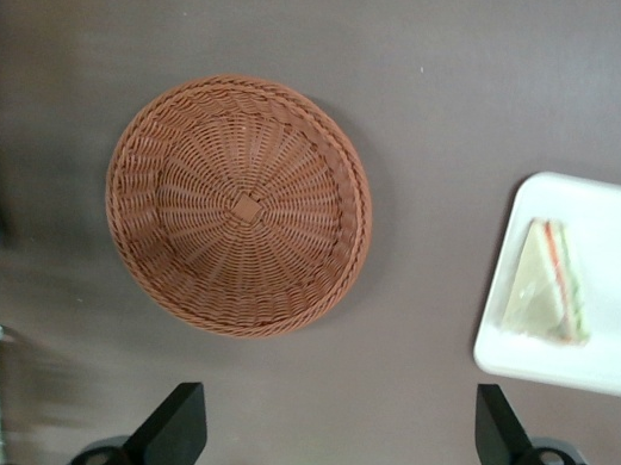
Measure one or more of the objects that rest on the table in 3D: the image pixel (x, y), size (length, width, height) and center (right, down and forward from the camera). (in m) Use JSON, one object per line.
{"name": "brown wicker basket", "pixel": [237, 204], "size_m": [0.283, 0.281, 0.055], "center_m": [-0.074, -0.026, 0.549]}

